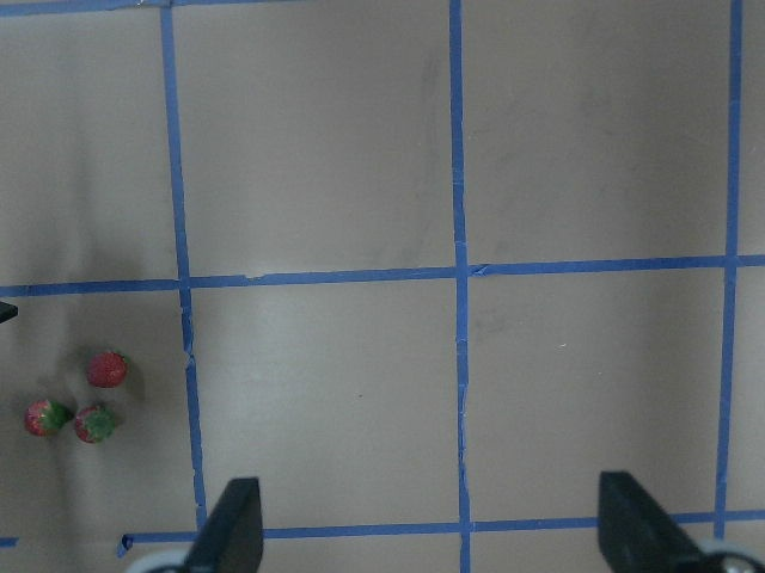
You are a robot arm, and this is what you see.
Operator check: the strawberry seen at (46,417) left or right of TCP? left
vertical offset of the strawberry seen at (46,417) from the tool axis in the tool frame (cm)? down by 8.5
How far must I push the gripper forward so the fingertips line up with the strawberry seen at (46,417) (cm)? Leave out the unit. 30.3
